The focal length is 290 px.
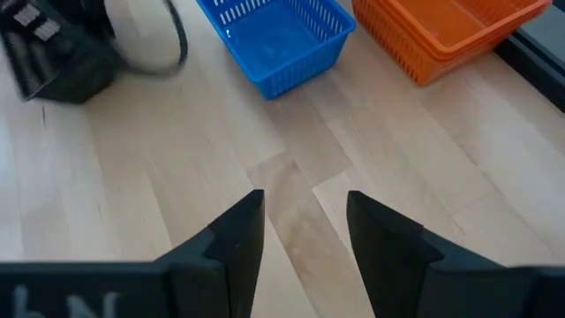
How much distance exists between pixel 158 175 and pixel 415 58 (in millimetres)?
285

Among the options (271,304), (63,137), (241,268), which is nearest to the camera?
(241,268)

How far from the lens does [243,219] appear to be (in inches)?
3.09

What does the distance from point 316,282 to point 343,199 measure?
7.8 cm

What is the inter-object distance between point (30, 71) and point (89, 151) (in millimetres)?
112

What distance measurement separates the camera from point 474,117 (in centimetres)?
28.2

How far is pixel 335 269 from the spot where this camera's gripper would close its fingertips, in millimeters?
161

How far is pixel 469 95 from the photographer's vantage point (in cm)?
29.1

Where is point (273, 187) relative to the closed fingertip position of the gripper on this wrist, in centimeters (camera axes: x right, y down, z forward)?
(-1.9, 0.9, 17.2)

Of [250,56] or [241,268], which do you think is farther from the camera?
[250,56]

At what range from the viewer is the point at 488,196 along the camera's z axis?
25.2cm

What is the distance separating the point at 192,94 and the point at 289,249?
8.26 inches

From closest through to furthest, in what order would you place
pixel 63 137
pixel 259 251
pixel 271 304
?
pixel 259 251
pixel 271 304
pixel 63 137

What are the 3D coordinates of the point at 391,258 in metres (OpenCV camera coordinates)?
(0.028, 0.025, 0.073)

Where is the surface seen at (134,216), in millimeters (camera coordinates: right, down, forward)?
(-149, 58, 288)

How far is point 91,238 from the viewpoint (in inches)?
11.24

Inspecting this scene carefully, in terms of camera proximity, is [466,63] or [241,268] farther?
[466,63]

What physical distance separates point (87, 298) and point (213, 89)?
12.72 inches

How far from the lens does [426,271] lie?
0.192 feet

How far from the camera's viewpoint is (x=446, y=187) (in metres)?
0.260

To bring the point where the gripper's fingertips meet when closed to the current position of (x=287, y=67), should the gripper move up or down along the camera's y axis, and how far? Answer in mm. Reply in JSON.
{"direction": "up", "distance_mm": 107}

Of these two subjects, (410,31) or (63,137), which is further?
(63,137)

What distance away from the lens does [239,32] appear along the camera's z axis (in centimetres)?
36.3

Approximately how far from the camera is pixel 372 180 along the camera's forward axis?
0.271 m

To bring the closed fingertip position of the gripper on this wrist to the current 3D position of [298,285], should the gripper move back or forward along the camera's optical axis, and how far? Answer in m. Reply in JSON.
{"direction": "forward", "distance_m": 0.136}

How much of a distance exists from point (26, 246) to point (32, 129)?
0.147 m

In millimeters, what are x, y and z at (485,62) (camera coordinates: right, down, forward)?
(219, -105, 303)
